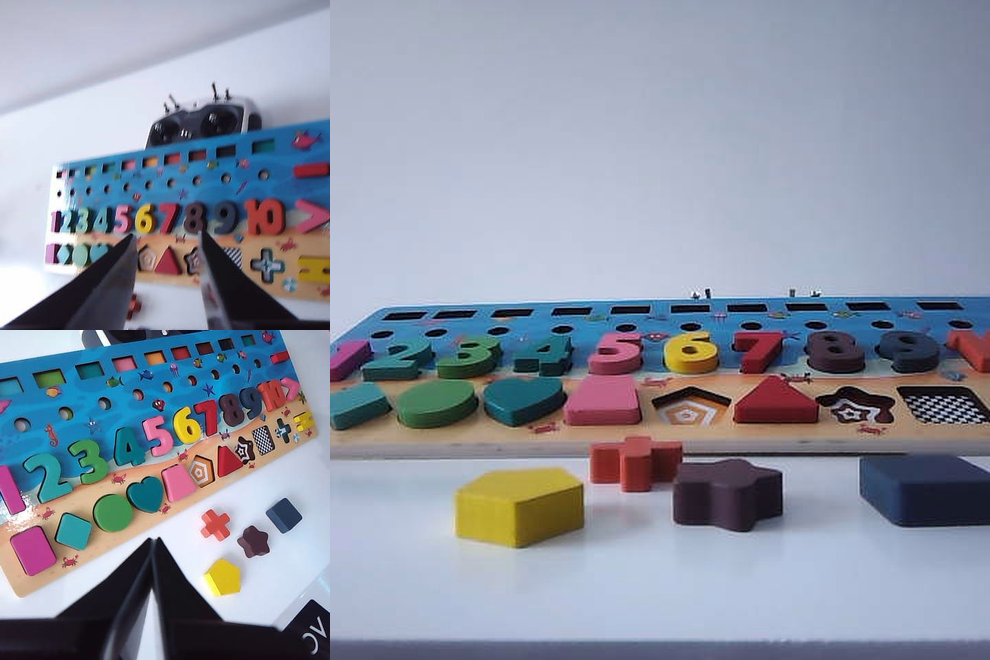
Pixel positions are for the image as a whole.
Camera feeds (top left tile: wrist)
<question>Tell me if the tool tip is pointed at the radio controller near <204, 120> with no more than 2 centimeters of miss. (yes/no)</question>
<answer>no</answer>
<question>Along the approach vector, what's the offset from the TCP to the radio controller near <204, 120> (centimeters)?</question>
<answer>approximately 33.2 centimeters</answer>
